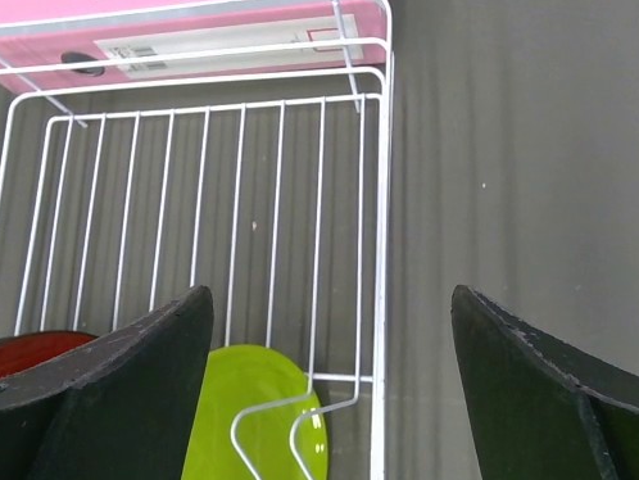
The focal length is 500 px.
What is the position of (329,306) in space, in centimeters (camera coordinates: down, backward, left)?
(4.6, -35.1, -0.7)

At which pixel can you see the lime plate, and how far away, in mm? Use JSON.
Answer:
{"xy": [261, 428], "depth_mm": 291}

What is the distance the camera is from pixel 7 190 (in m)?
0.433

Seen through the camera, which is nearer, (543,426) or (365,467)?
(543,426)

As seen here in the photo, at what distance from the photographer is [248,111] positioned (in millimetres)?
390

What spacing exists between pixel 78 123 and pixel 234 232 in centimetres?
17.4

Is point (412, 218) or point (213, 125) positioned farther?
point (213, 125)

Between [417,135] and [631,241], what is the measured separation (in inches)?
6.20

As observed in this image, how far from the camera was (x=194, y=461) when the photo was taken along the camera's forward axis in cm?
26.0

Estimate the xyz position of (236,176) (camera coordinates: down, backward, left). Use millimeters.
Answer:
(-48, -384, 62)

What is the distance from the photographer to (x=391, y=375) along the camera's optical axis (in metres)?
0.333

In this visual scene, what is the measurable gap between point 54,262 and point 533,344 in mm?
402

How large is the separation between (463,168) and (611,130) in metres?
0.101

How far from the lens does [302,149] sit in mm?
374

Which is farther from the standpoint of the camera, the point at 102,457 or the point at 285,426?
the point at 285,426

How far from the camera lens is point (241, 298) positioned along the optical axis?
1.204ft

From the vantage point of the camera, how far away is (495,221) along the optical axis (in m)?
0.334

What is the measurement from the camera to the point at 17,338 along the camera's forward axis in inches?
11.66
